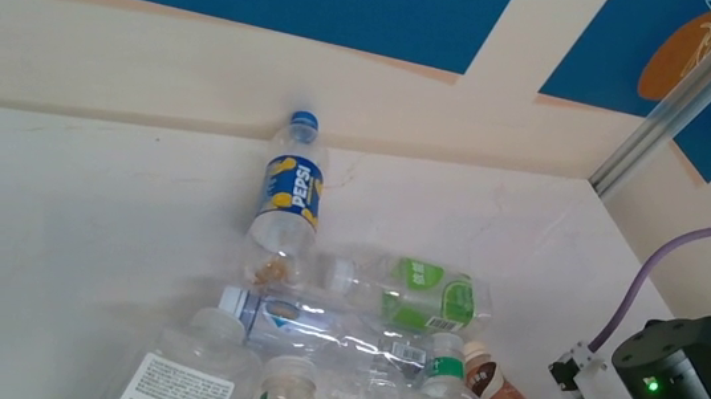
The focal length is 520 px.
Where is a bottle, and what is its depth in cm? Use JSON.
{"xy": [281, 236], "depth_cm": 44.2}
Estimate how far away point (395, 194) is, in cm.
63.1
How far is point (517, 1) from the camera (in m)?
0.553
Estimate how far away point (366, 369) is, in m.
0.426
